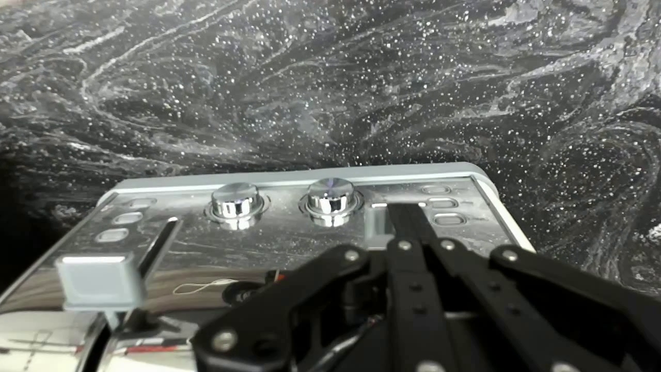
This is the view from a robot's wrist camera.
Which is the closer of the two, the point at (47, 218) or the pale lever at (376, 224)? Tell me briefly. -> Looks like the pale lever at (376, 224).
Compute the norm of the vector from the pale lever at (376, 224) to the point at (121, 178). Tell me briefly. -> Straight line: 8.2 inches.
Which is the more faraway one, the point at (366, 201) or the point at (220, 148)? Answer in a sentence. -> The point at (220, 148) is further away.
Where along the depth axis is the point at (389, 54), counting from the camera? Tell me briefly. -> Estimated at 9.6 inches.
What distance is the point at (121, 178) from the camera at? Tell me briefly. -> Around 11.0 inches.
